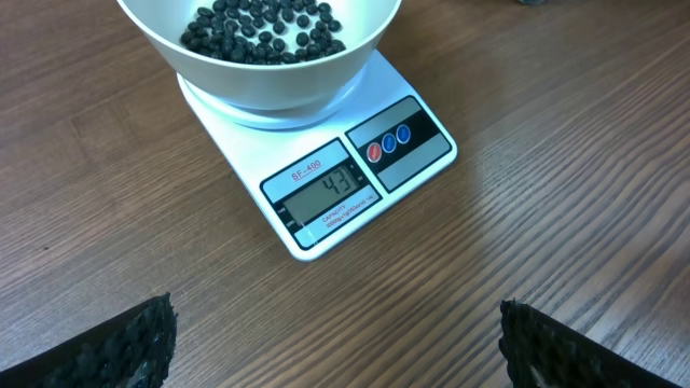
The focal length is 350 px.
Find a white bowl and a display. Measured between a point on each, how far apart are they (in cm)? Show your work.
White bowl: pixel (278, 86), depth ≈ 18.7 cm
Display: pixel (331, 188), depth ≈ 24.3 cm
Gap in the image plane ≈ 5.9 cm
Depth gap = 24.3 - 18.7 = 5.6 cm
Total distance = √(gap in the image plane² + depth gap²) = √(5.9² + 5.6²) = 8.1 cm
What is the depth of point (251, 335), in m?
0.22
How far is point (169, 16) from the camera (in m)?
0.23
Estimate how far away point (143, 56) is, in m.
0.29
